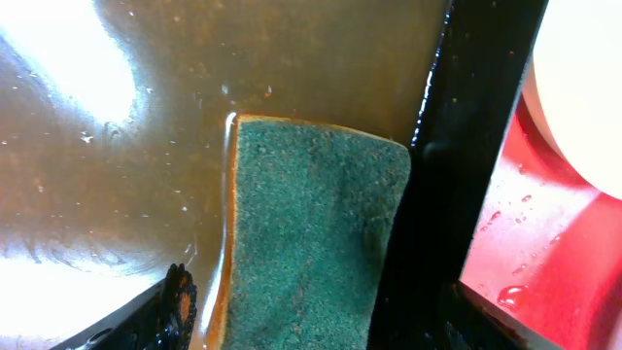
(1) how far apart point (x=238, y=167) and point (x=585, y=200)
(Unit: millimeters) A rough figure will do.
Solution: 168 millimeters
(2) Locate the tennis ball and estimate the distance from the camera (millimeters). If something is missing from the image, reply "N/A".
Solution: N/A
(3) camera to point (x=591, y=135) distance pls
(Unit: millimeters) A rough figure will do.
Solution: 134 millimeters
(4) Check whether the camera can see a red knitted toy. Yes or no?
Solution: No
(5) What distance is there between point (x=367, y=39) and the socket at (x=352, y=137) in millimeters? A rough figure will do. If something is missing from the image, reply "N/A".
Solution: N/A
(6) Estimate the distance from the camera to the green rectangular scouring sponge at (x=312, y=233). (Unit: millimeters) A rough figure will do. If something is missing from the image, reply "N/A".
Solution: 109 millimeters
